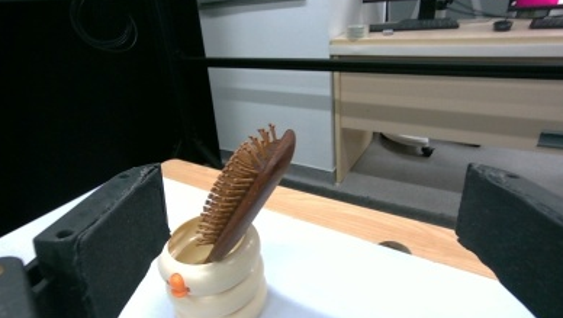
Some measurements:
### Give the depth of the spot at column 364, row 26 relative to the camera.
51.5 inches.

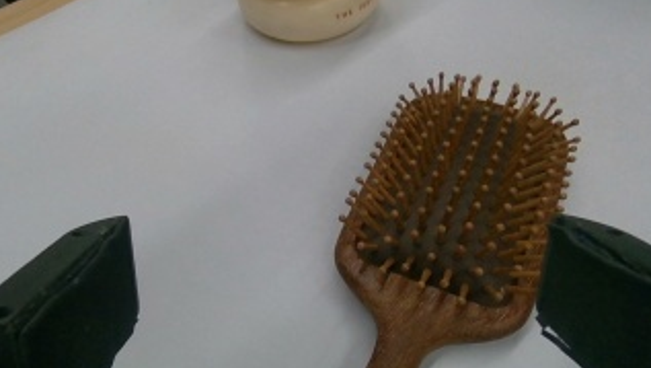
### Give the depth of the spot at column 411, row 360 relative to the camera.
6.5 inches.

